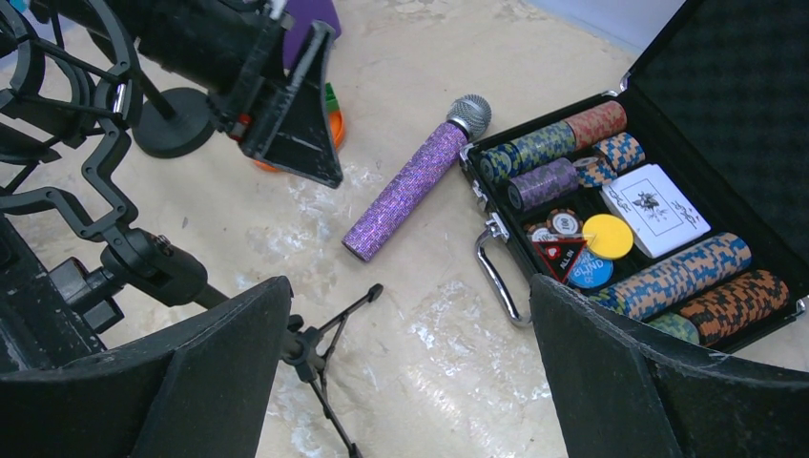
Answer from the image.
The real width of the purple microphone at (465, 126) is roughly thirty-nine millimetres.
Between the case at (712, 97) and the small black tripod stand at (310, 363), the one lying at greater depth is the case.
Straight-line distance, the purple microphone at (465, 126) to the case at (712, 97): two hundred fifty-three millimetres.
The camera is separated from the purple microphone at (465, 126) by four hundred seventy-six millimetres.
